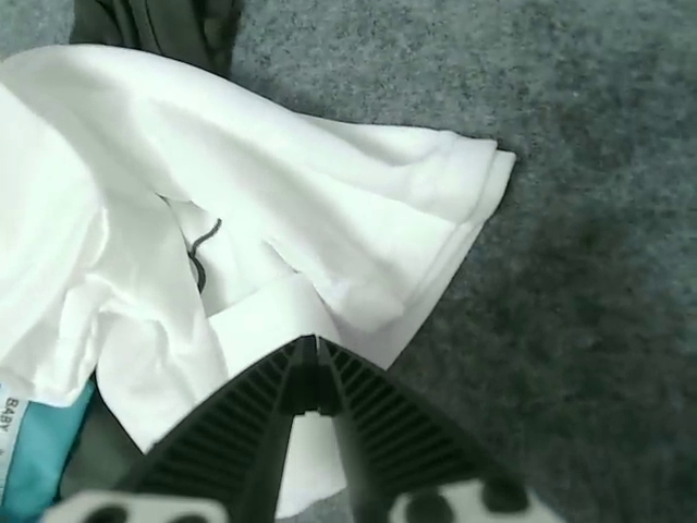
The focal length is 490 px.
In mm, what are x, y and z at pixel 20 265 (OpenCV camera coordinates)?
(-94, 1, 142)

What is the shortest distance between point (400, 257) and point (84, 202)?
0.09 m

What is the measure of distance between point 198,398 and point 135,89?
10.6 centimetres

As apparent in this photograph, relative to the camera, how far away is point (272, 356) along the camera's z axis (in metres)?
0.12

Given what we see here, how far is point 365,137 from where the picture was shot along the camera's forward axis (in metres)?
0.17

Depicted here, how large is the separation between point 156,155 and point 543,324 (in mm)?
134

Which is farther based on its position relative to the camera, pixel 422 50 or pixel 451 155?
pixel 422 50

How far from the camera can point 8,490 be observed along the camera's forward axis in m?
0.17

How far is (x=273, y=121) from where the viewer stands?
164 mm

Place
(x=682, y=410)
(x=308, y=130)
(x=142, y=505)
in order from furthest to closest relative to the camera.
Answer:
1. (x=308, y=130)
2. (x=682, y=410)
3. (x=142, y=505)

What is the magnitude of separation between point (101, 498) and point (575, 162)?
0.15 meters

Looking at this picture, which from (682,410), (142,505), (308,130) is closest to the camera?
(142,505)

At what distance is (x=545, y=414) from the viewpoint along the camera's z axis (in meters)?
0.14

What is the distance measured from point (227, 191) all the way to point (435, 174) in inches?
2.55

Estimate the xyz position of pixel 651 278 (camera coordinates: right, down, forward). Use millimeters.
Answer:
(87, 5, 140)

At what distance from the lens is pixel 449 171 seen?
14.1 centimetres

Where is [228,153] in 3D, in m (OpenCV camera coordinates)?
(-0.039, -0.035, 0.161)

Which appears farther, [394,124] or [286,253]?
[394,124]

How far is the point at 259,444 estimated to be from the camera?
0.295 feet

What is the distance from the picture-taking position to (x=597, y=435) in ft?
0.45

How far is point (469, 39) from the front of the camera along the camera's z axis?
0.18m

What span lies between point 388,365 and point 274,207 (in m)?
0.06
